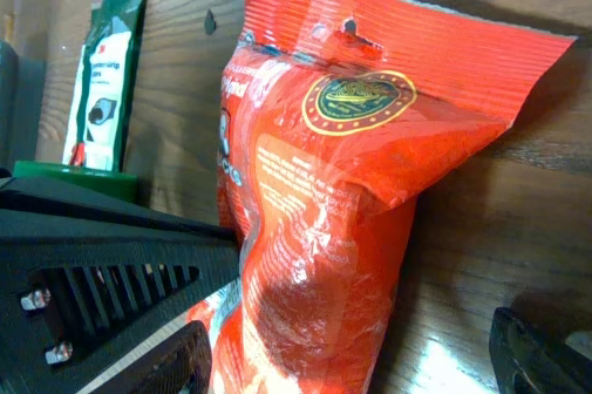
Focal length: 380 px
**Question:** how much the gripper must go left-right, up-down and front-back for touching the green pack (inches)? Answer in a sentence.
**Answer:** Move the gripper 7.2 inches left, 1.8 inches up and 9.3 inches forward.

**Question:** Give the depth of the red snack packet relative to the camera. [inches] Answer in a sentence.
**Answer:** The red snack packet sits about 3.7 inches away.

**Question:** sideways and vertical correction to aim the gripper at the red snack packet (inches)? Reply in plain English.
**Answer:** 0.3 inches right and 2.3 inches up in the gripper's own frame.

